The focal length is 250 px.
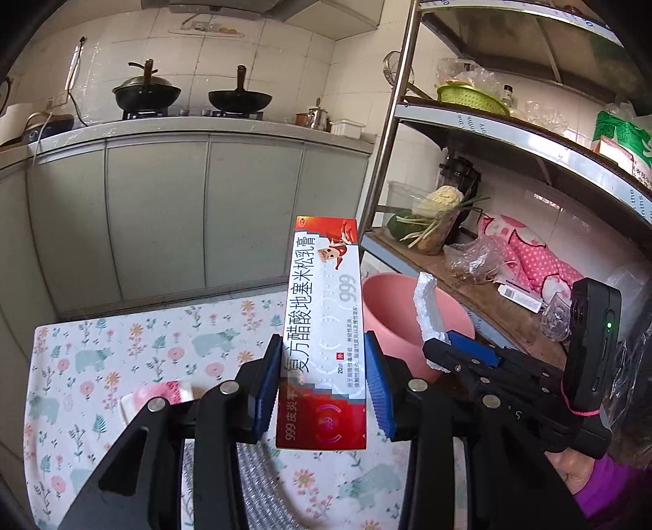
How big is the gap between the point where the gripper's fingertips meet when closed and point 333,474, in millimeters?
167

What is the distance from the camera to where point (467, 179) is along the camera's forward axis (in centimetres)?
63.3

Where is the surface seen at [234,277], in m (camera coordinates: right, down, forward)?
(-0.418, -0.001, 1.104)

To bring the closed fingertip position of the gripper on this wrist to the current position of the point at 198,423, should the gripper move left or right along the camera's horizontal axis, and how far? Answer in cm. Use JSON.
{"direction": "left", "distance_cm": 3.7}

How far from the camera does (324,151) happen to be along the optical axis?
101.2 cm

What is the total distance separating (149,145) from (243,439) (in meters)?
0.935

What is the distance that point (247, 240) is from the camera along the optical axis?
1.045m

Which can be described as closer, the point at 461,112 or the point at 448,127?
the point at 461,112

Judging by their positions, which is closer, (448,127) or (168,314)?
(168,314)

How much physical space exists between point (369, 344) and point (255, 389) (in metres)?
0.055

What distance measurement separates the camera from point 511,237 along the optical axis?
1.998ft

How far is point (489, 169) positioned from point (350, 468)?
939 mm

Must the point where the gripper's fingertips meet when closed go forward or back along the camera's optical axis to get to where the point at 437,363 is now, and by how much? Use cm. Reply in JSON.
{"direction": "forward", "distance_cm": 5.3}

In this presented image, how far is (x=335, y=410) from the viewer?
9.9 cm

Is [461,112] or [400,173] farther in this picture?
[400,173]

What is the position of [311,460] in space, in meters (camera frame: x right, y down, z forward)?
(-0.013, 0.180, 0.201)

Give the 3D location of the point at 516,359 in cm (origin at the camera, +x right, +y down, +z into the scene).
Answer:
(17.2, 7.4, 16.9)

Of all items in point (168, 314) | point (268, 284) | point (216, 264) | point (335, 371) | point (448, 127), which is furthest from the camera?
point (268, 284)

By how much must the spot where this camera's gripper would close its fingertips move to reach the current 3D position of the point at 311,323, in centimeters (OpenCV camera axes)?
(-0.6, -1.2, -0.8)

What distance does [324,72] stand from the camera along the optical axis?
1.263 meters

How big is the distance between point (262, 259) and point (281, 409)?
1.089 metres

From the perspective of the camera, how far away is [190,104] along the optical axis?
98.2 centimetres

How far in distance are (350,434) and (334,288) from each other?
0.074 m

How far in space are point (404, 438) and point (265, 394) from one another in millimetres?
50

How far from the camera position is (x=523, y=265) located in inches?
22.77

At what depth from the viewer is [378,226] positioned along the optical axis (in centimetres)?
80.1

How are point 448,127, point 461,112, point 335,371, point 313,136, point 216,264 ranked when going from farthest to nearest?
point 216,264, point 313,136, point 448,127, point 461,112, point 335,371
